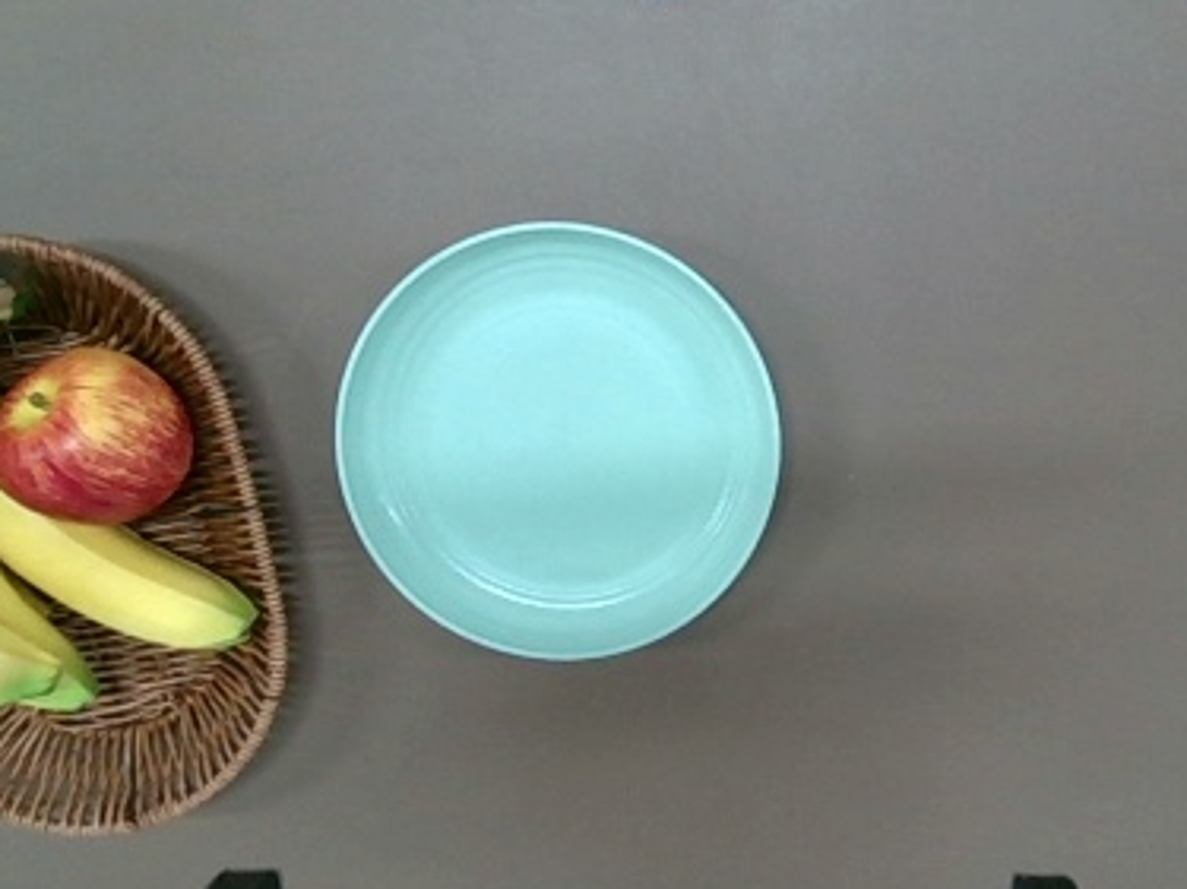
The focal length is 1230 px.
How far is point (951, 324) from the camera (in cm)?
55.9
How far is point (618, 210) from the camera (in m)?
0.55
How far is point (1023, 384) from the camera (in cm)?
56.4
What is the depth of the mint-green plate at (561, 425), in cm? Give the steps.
True size: about 19.9 cm
Opposite edges: (337, 441), (780, 441)
Size in the image = 780 - 337 = 443 px
Distance = focal length * true size / size in the image = 1230 * 19.9 / 443 = 55.3 cm
